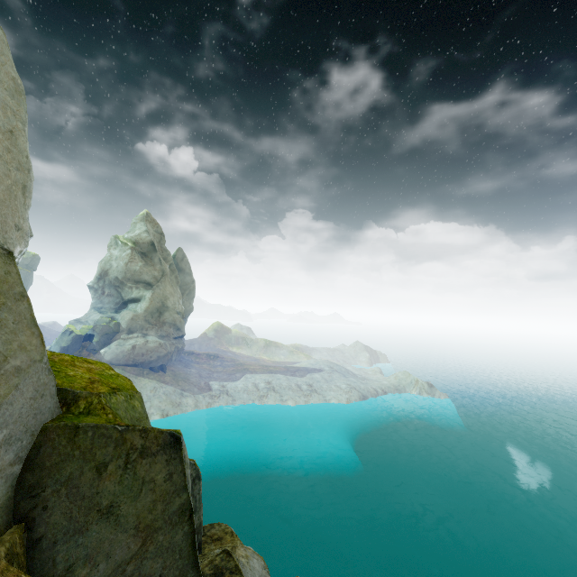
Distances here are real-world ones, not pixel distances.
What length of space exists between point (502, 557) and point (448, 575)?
24.5ft

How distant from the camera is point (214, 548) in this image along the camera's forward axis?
11.4m

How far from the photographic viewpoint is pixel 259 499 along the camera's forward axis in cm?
3247

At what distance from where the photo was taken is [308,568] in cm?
2838

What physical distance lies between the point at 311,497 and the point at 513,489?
30.8m

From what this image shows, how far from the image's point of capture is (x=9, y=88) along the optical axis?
11.5 m

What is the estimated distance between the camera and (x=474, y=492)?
4138 cm

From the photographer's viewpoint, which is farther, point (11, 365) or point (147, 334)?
point (147, 334)

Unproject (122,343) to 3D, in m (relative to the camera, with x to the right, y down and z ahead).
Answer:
(-25.24, 8.28, 43.78)

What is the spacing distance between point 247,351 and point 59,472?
2794 inches

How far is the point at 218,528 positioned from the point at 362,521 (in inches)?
1092

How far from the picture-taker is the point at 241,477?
109ft

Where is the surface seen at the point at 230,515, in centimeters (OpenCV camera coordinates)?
(-628, 2450, 3117)

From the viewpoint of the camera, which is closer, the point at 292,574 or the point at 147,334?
the point at 292,574

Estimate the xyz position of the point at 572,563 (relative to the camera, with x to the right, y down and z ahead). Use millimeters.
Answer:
(29763, 28725, 30188)

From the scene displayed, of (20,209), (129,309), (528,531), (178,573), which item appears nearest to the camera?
(178,573)

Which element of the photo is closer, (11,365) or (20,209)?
(11,365)

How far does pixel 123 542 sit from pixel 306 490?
106 feet

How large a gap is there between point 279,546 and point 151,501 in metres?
31.2

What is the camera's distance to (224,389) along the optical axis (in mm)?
47094

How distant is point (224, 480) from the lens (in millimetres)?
32625

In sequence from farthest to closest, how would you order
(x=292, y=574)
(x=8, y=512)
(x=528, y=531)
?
(x=528, y=531) > (x=292, y=574) > (x=8, y=512)

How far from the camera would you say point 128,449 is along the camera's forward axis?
763 cm
